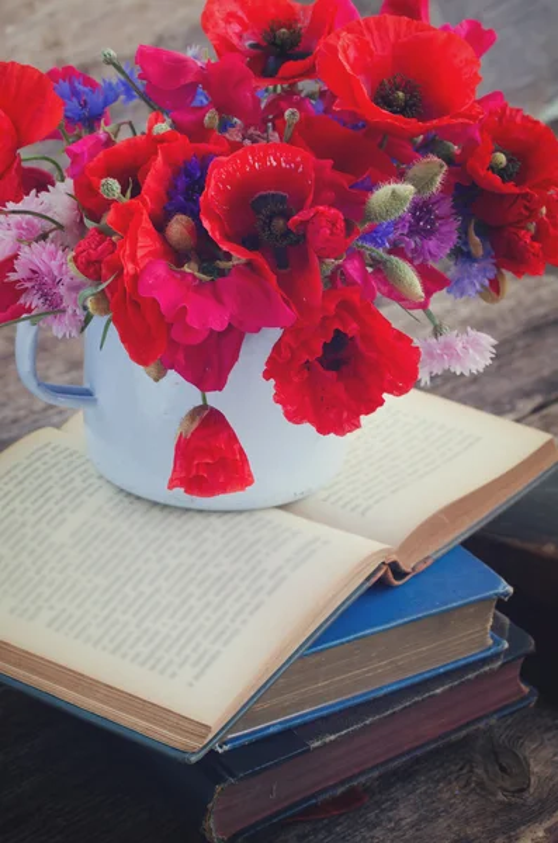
- the blue hardcover book @ 347,745 depth: 62.4 cm
- the red poppy petal @ 252,184 range from camera: 55.2 cm
- more distant: the spot at pixel 141,451 or the red poppy flower @ 274,212: the spot at pixel 141,451
- camera depth of the pink flower @ 212,316: 53.6 cm
- the spot at pixel 76,701 depth from viewpoint: 57.7 cm
- viewer distance to the spot at pixel 218,20: 60.1 cm
- estimated depth of the spot at pixel 257,401: 63.1 cm
- the red poppy flower @ 274,212 / the spot at pixel 141,451 distance: 13.8 cm
